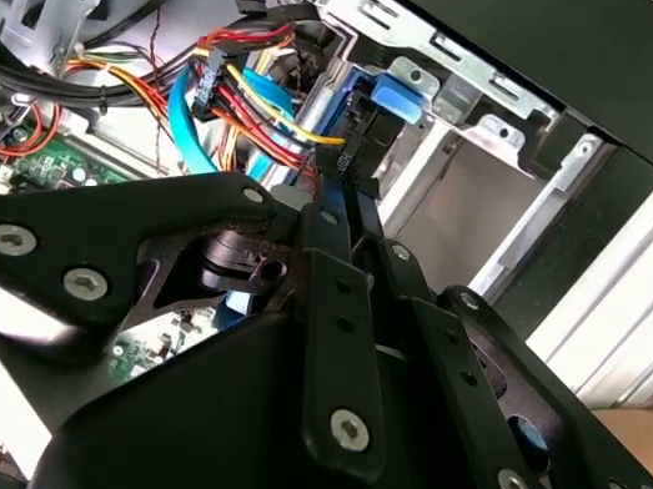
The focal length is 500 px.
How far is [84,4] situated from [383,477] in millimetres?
265

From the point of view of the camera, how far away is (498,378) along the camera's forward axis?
0.112m

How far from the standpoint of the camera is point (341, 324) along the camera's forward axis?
86mm

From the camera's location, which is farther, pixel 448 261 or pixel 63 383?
pixel 448 261

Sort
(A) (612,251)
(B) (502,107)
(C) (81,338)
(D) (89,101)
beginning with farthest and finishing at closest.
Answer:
(A) (612,251), (D) (89,101), (B) (502,107), (C) (81,338)

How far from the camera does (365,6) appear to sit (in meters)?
0.145

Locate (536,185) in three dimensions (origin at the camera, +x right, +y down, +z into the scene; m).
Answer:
(0.075, -0.021, 0.178)

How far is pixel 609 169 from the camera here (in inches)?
6.35

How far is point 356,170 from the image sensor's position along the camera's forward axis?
172 mm

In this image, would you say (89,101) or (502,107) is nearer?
(502,107)

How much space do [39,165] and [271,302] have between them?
27.7cm

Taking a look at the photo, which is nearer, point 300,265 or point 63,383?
point 63,383

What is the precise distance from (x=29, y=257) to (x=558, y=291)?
164mm

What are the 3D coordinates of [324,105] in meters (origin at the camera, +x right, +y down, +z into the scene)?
(-0.001, -0.050, 0.176)

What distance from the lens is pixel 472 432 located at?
0.075 m

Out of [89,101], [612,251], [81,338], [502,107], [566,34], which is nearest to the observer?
[81,338]

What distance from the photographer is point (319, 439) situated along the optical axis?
0.201ft

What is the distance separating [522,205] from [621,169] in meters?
0.033

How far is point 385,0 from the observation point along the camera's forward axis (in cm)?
14.4

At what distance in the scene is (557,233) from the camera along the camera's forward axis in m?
0.169

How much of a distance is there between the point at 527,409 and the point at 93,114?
0.310 m

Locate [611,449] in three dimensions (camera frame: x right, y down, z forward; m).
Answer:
(0.052, 0.038, 0.094)
